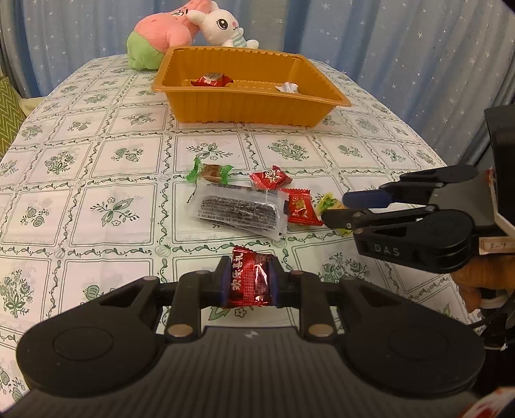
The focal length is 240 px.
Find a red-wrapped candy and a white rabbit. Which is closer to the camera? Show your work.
Red-wrapped candy: pixel (272, 179), depth: about 24.3 cm
White rabbit: pixel (219, 26), depth: about 42.5 cm
Depths: 24.3 < 42.5
Answer: red-wrapped candy
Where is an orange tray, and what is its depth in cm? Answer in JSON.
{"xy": [253, 99], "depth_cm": 28.7}
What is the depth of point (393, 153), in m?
0.358
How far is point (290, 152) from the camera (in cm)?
30.3
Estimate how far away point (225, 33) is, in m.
0.442
